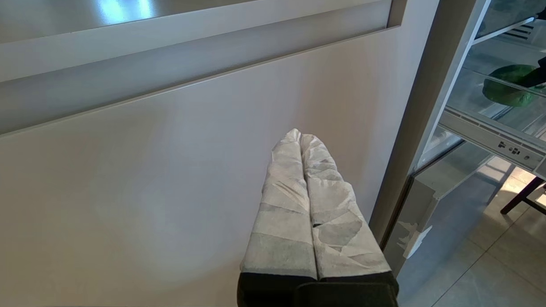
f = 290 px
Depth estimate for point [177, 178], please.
266 mm

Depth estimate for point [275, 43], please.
255 mm

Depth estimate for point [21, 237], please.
209 mm

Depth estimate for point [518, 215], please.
1295 mm

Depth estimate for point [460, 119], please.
486 mm

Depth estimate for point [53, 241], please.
225 mm

